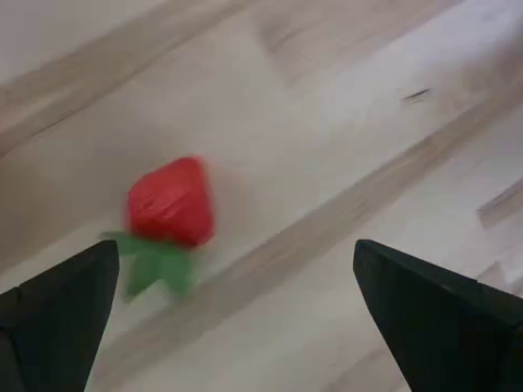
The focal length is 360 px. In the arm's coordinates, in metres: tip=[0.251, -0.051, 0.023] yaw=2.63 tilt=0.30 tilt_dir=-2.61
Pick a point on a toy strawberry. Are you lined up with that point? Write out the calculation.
Toy strawberry: at (169, 204)
Going straight down, the gripper lands at: (225, 228)
Gap right in the picture ≈ -0.023 m
Gap up in the picture ≈ 0.014 m
Picture right, in the arm's axes = (cos(yaw), sin(yaw)) = (cos(2.63), sin(2.63)) = (-0.872, 0.490)
Picture up, in the arm's axes = (-sin(yaw), cos(yaw)) = (-0.490, -0.872)
Move = gap right × picture right + gap up × picture up = -0.023 × (-0.872, 0.490) + 0.014 × (-0.490, -0.872) = (0.013, -0.023) m
Target = tip + move = (0.251, -0.051) + (0.013, -0.023) = (0.264, -0.074) m
Length of the move = √(0.013² + (-0.023)²) = 0.026 m
Lined up (within 0.02 m)? 0.026 ≥ 0.02, so no
